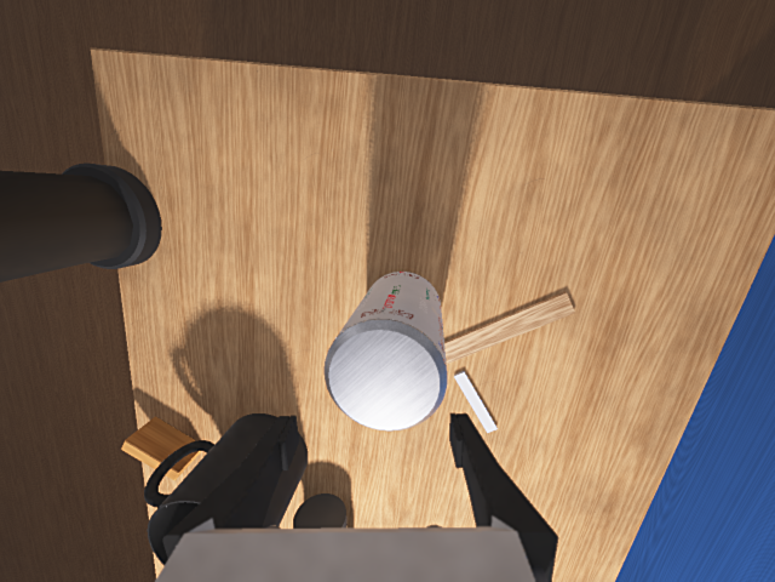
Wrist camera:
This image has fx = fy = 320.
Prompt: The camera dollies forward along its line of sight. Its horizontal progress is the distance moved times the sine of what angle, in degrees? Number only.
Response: 17

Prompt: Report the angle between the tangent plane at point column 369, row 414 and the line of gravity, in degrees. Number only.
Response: 90

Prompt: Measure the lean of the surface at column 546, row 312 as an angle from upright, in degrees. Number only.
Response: 90

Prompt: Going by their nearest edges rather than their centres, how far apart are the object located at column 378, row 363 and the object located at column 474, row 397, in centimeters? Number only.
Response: 5

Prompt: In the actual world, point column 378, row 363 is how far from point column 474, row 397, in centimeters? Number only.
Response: 17

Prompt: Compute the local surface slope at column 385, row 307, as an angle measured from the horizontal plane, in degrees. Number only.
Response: 90

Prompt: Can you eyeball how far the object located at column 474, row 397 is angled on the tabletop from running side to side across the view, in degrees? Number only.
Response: 59

